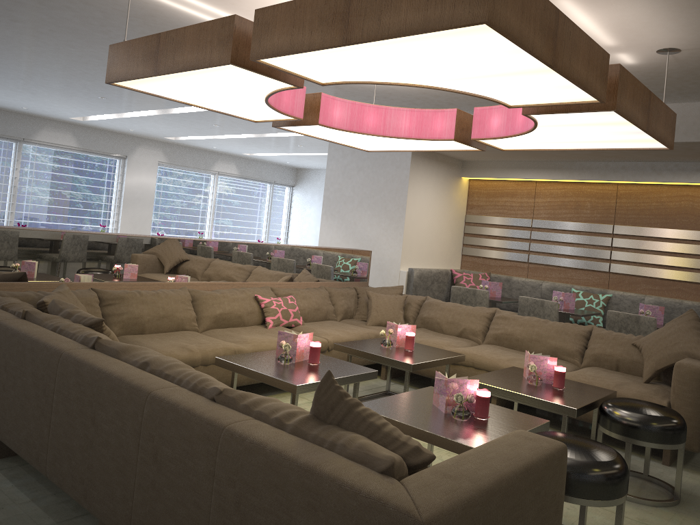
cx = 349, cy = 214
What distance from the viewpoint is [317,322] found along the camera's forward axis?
5.04 metres

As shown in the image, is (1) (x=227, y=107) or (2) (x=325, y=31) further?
(1) (x=227, y=107)

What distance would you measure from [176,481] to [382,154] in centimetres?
537

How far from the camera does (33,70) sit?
625 cm

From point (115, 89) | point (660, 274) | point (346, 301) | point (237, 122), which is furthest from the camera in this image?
point (237, 122)

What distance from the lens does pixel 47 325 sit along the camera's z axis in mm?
2744

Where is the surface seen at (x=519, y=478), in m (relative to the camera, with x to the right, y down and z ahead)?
(0.44, 0.69, 1.58)

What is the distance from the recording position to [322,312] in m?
5.14

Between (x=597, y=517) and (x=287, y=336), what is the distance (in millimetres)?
1804

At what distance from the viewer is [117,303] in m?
3.81

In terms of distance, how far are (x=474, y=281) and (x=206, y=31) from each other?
484 cm

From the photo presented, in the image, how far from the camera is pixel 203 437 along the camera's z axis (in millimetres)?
1719

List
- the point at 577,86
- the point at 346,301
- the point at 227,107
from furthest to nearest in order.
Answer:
the point at 346,301
the point at 227,107
the point at 577,86

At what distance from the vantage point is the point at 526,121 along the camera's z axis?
3.68 meters

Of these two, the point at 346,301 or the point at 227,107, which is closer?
the point at 227,107

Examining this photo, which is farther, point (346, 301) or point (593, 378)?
point (346, 301)

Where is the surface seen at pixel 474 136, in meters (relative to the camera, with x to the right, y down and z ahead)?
(0.84, -0.53, 4.11)

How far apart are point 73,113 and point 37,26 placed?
4.77 meters

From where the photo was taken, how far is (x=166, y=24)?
13.9 feet

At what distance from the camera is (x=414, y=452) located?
5.28 ft

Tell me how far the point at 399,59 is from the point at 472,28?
490mm

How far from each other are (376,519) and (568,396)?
2.34 metres

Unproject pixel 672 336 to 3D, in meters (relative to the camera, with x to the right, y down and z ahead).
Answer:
(2.08, 0.78, 3.89)
